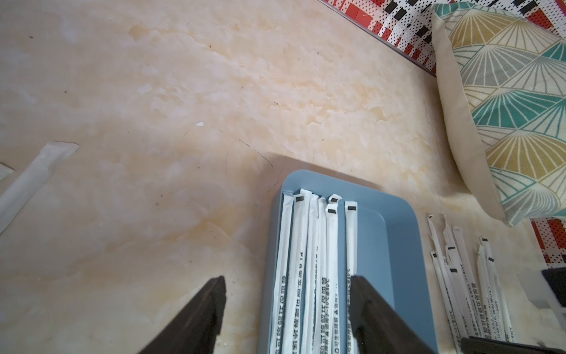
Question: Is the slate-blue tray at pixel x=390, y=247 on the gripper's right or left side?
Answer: right

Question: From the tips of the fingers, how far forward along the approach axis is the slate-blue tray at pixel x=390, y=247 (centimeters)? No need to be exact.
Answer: approx. 13 cm

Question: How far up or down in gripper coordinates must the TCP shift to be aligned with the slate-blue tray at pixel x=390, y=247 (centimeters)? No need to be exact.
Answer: 11 cm down

